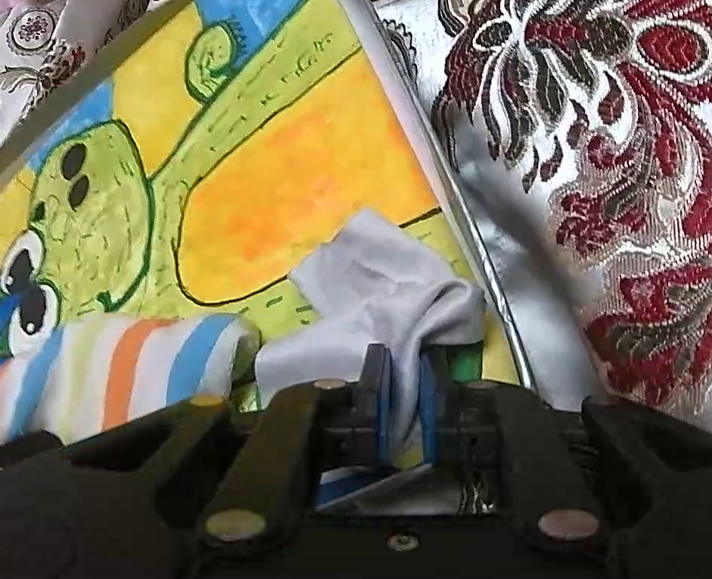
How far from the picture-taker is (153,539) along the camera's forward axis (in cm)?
5.3

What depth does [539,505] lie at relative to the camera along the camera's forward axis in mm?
60

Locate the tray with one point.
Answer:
(410, 103)

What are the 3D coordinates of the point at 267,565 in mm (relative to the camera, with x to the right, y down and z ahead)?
(-10, 29, 54)

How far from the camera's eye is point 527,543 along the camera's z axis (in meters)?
0.06

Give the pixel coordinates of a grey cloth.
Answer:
(379, 277)

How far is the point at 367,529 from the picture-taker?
6.3 centimetres

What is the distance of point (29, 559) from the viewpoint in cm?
4.7

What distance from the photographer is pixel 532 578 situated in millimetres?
49

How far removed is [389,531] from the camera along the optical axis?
6.2cm

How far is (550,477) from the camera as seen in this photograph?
0.218 ft
